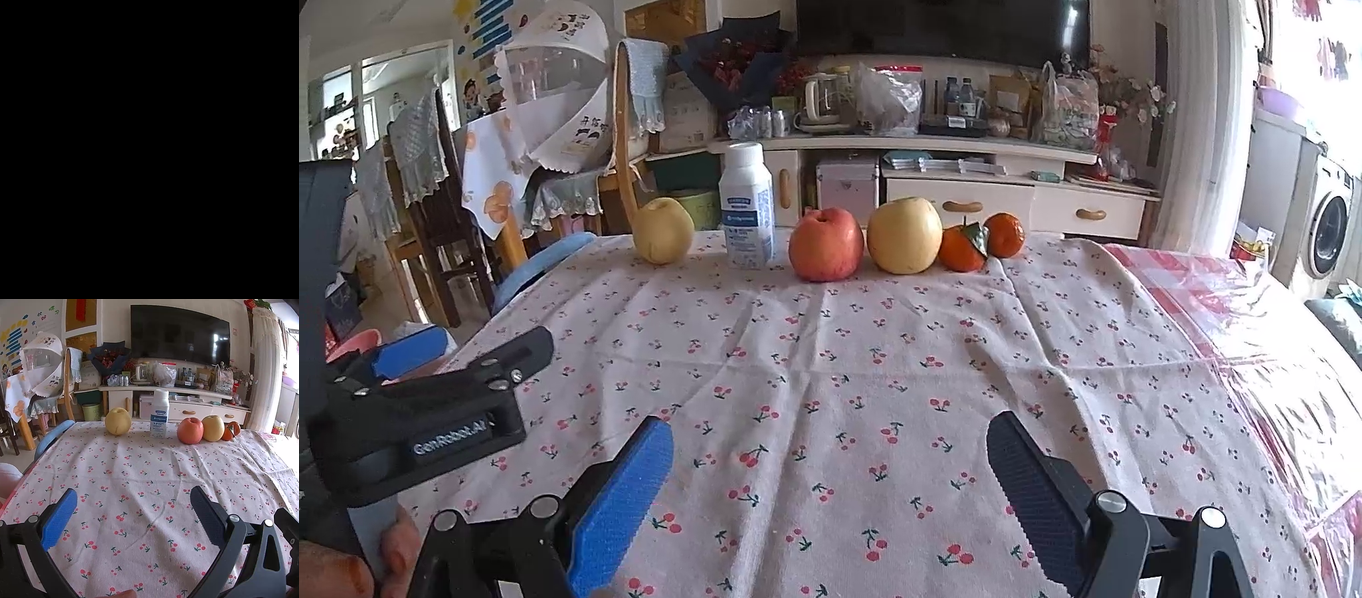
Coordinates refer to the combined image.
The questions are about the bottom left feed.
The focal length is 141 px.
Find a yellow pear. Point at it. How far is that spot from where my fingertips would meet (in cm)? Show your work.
Where the fingertips would meet: pixel (133, 485), depth ~ 13.1 cm
Yellow pear: pixel (117, 421), depth ~ 38.4 cm
Forward = object depth - fingertip depth = 38.4 - 13.1 = 25.3 cm
Right of the fingertips ~ -4.2 cm
Down from the fingertips ~ -11.2 cm
Distance = sqrt(forward**2 + right**2 + down**2) = sqrt(25.3**2 + (-4.2)**2 + (-11.2)**2) = 28.0 cm
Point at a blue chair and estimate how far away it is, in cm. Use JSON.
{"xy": [52, 439], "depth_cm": 39.3}
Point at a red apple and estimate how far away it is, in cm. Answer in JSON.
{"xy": [190, 431], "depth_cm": 34.5}
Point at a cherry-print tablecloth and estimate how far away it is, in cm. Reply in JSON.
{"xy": [135, 483], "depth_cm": 25.8}
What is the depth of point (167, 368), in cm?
115.1
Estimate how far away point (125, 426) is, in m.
0.40
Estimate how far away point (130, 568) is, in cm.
12.9
